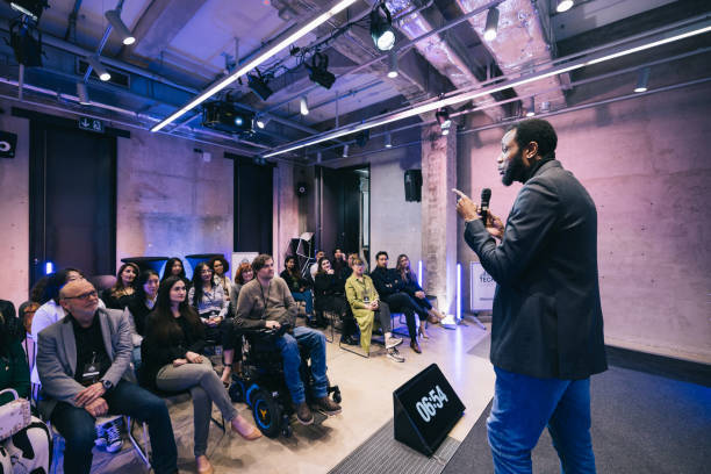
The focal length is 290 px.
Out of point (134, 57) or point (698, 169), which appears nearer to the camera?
point (698, 169)

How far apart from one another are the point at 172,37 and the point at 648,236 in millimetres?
7164

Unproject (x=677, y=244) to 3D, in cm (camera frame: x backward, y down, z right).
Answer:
(-401, 11, 451)

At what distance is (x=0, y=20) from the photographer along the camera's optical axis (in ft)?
12.1

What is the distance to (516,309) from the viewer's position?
3.37 ft

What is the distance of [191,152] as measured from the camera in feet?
21.9

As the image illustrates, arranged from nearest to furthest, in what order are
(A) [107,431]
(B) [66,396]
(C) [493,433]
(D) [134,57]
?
1. (C) [493,433]
2. (B) [66,396]
3. (A) [107,431]
4. (D) [134,57]

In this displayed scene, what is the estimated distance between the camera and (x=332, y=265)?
670cm

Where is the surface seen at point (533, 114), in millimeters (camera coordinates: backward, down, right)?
(-4750, -2033, 2958)

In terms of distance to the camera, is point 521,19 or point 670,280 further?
point 670,280

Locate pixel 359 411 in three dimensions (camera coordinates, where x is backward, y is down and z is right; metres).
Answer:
(-2.59, 1.58, 0.04)

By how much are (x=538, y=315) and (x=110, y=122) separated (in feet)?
24.6

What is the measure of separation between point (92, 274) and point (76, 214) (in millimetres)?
1152

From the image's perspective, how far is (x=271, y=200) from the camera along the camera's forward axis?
8141mm

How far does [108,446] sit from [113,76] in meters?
5.08

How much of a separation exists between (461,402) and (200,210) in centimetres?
658

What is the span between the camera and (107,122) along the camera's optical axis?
5.53 m

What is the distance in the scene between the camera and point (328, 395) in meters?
2.58

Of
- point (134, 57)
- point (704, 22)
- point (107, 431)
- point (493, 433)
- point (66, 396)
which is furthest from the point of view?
point (134, 57)

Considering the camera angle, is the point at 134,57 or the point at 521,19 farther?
the point at 134,57

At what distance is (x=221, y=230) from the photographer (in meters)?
7.10

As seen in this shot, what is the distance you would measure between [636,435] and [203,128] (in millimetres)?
7773

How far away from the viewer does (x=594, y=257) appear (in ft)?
3.36
